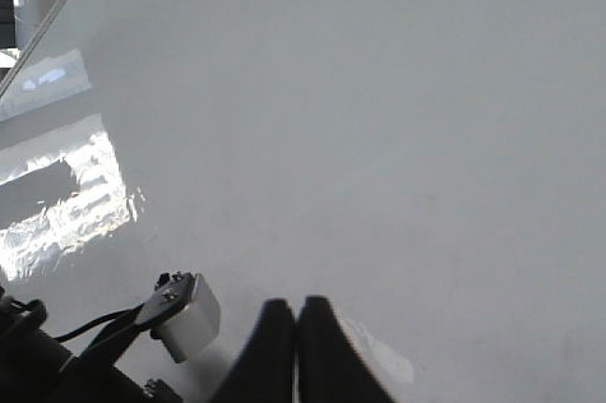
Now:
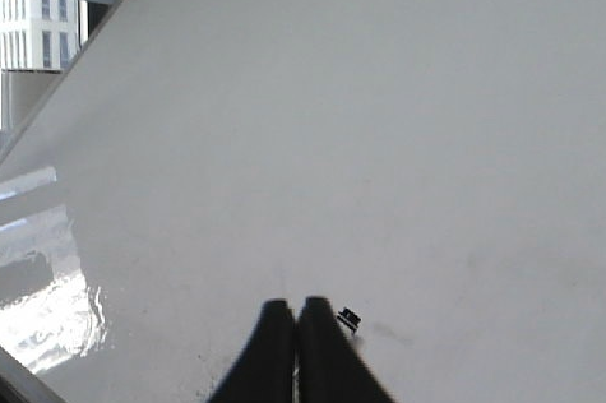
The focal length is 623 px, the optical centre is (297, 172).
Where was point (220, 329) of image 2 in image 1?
hidden
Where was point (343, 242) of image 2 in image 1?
[397, 278]
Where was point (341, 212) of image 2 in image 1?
[396, 234]
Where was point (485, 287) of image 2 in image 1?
[584, 394]
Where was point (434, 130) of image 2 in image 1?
[527, 145]
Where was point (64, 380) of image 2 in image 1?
hidden
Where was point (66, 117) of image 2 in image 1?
[82, 33]
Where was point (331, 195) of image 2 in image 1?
[384, 208]
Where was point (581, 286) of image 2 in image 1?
out of view
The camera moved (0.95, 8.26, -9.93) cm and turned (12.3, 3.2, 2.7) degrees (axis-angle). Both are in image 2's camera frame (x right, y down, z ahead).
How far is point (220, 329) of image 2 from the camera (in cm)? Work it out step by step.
Same point in image 1: hidden, so can't triangulate
Depth ≈ 46.1 cm
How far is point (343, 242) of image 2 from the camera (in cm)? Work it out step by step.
Same point in image 1: (397, 278)
Lens distortion: small
Corrected for the turn = (397, 278) rotated by (-12.3, -3.2, -2.7) degrees = (375, 417)
Shift in y = 417 - 242 = 175 px
Pixels from centre = 417 - 172 = 245 px
Depth = (focal length × move down - pixels from centre × move ahead) / shift = (623 × 8.26 - 245 × (-9.93)) / 175 = (5145.98 - (-2432.85)) / 175 = 7578.83 / 175 = 43.3 cm
